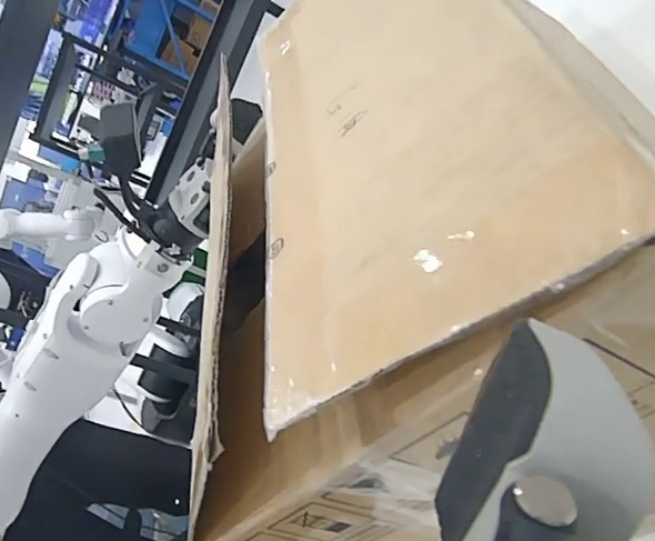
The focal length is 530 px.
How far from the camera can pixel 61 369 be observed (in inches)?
20.38

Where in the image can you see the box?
[474,161]

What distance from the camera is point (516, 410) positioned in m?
0.091

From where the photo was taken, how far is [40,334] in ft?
1.703

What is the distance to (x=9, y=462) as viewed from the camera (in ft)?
1.739

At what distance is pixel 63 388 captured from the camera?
1.737 feet

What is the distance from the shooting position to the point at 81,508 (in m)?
0.868

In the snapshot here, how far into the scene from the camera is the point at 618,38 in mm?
365

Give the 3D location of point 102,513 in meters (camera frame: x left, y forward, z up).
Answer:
(0.435, 0.951, -0.480)

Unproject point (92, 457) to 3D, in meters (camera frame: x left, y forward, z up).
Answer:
(0.445, 0.936, -0.363)

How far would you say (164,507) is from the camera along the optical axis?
997 millimetres
